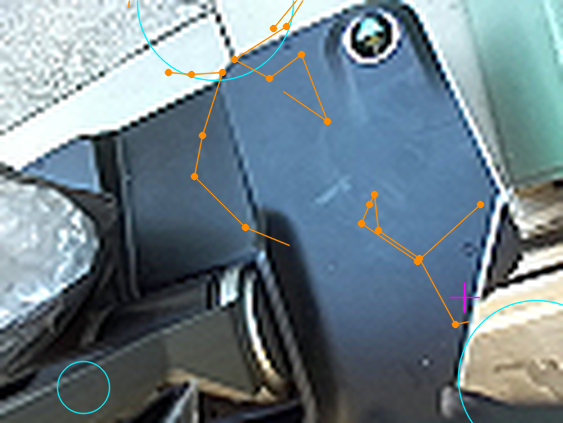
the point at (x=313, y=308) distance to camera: 39.7 centimetres
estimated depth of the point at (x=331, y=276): 40.1 centimetres
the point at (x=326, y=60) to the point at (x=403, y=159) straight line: 13.8 centimetres
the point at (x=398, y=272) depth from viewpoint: 38.8 centimetres
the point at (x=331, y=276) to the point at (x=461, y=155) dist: 17.0 centimetres
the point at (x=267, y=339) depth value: 35.1 centimetres
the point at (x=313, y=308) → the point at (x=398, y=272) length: 8.8 centimetres
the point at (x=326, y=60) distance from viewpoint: 44.2 centimetres
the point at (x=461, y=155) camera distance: 39.2 centimetres
